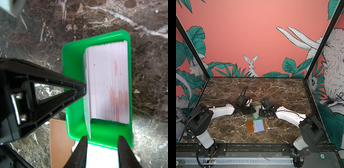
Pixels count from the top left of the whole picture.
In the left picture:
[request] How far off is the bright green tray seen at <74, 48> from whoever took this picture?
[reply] Roughly 14.2cm
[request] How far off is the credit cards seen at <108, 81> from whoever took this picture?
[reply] Roughly 10.7cm
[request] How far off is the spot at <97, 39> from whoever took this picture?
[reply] Roughly 11.4cm
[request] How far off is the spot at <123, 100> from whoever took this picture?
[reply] Roughly 9.7cm
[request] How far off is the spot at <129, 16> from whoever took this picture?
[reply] Roughly 12.9cm
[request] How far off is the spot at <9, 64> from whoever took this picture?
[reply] Roughly 8.7cm
